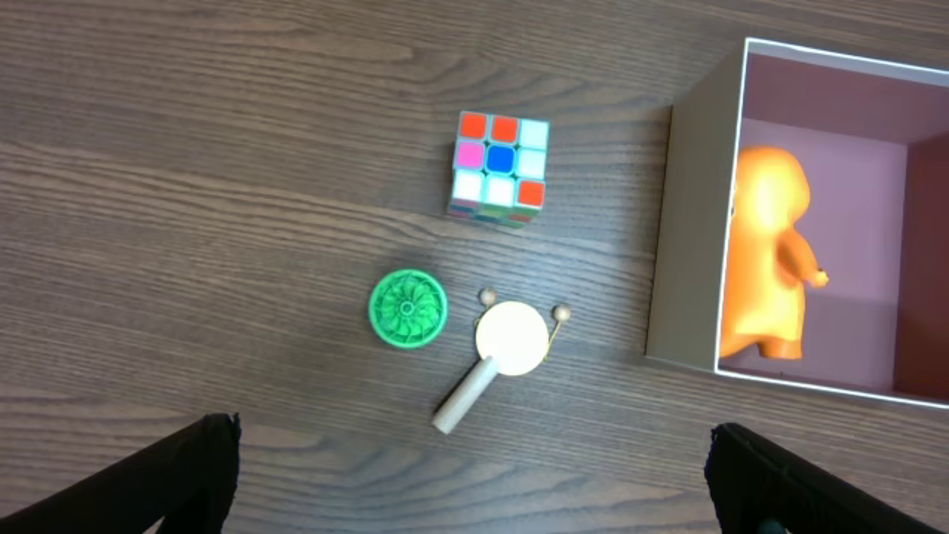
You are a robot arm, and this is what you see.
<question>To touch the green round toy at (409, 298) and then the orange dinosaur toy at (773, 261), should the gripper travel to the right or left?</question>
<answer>Right.</answer>
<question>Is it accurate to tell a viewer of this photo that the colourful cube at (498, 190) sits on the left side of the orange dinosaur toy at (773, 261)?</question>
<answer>Yes.</answer>
